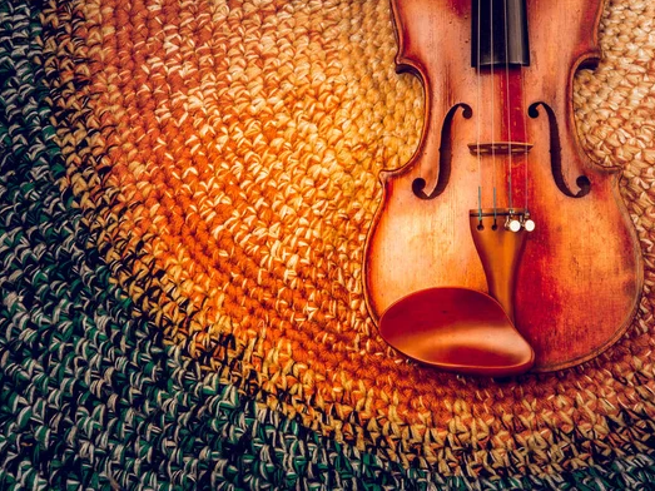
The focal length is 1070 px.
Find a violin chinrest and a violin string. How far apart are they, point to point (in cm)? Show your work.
Violin chinrest: at (456, 332), depth ≈ 77.4 cm
Violin string: at (525, 145), depth ≈ 76.7 cm
Difference in the image plane ≈ 14.3 cm
Depth difference = 77.4 − 76.7 = 0.7 cm
Straight-line distance = √(difference in the image plane² + depth difference²) = √(14.3² + 0.7²) = 14.3 cm
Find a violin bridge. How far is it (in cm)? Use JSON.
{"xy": [500, 148], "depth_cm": 76.7}
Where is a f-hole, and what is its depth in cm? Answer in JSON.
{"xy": [442, 157], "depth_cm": 76.8}
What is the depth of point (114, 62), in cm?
85.1
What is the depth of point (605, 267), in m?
0.760
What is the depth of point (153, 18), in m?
0.853
